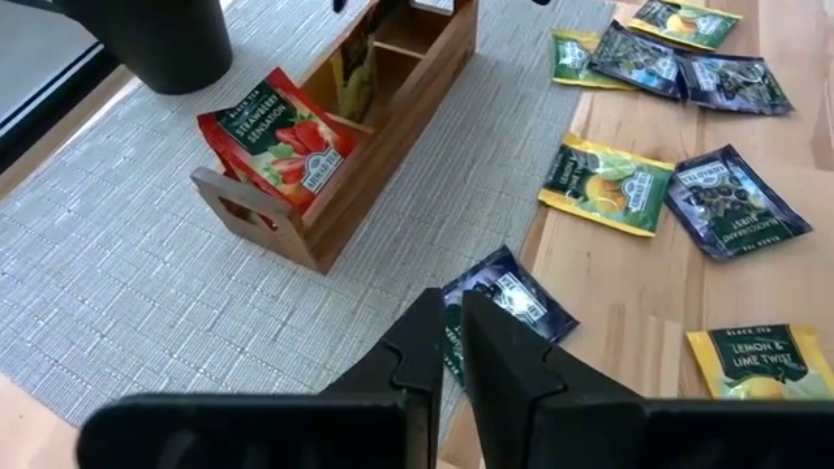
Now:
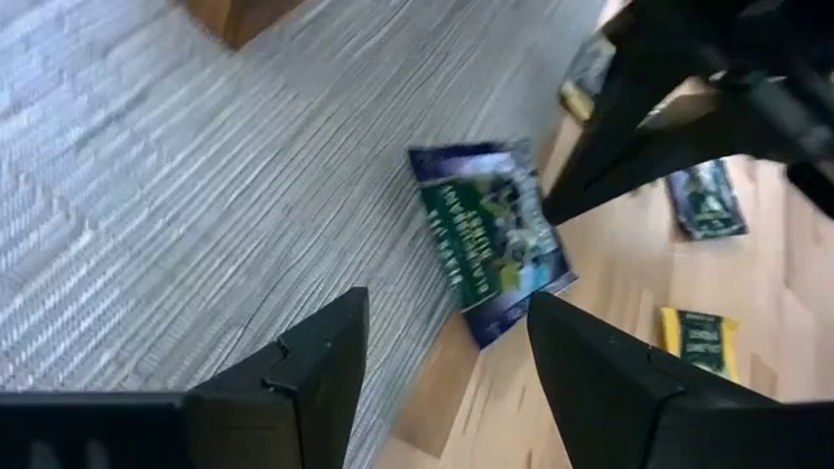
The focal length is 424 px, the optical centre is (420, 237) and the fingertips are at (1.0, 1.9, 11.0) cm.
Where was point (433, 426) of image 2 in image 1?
[467, 451]
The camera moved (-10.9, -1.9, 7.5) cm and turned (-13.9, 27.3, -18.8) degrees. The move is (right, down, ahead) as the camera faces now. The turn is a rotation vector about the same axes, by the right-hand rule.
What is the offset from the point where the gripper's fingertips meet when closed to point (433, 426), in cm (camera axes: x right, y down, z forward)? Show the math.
Same point in image 1: (467, 451)
Lens distortion: small
With the camera's turn undone = (467, 451) rotated by (13.9, -27.3, 18.8) degrees = (207, 318)
Disparity in x = 207 - 433 = -226 px
Pixels from centre = 207 - 420 = -213 px
Depth = (focal length × move right - pixels from centre × move ahead) / disparity = (424 × (-10.9) - (-213) × 7.5) / (-226) = (-4621.6 - (-1597.5)) / (-226) = -3024.1 / (-226) = 13.4 cm
Right of the camera = (x - centre x) × depth / focal length = (433 - 420) × 13.4 / 424 = 0.4 cm
Down from the camera = (y - centre y) × depth / focal length = (426 - 237) × 13.4 / 424 = 6.0 cm
From the fingertips = (right, down, depth) - fingertips = (0.4, 6.0, 13.4) - (1.0, 1.9, 11.0) = (-0.6, 4.1, 2.4) cm
Between the fingers? no
